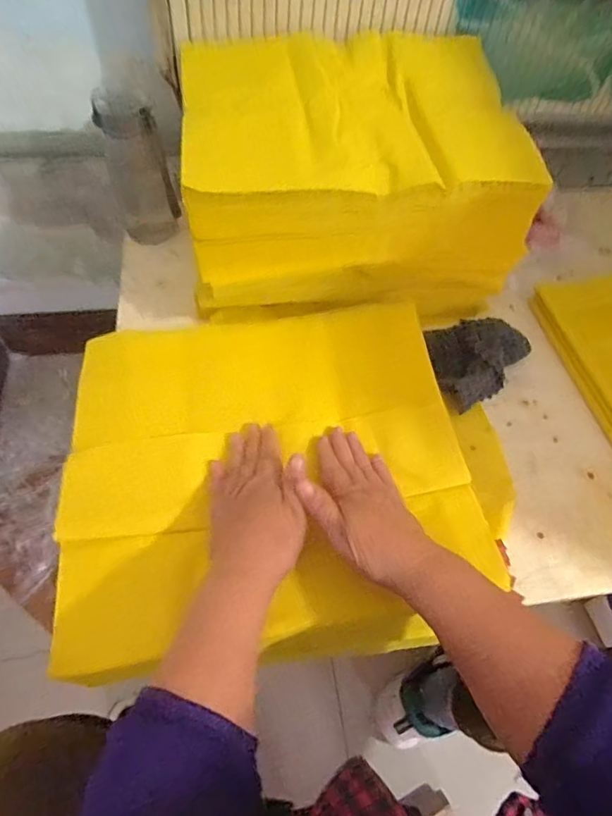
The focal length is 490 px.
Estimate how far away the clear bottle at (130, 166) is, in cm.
62.5
